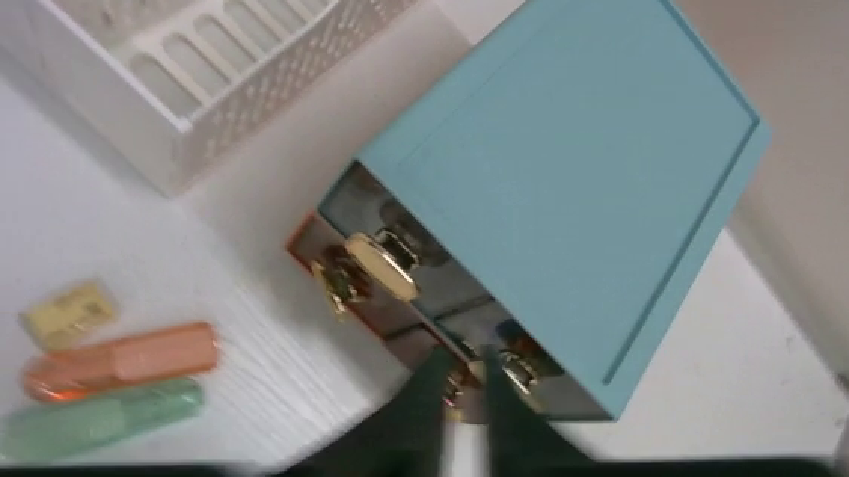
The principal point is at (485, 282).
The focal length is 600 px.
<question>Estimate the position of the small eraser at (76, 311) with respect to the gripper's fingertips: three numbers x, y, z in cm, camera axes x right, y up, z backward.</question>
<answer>(-19.5, 0.5, -14.0)</answer>
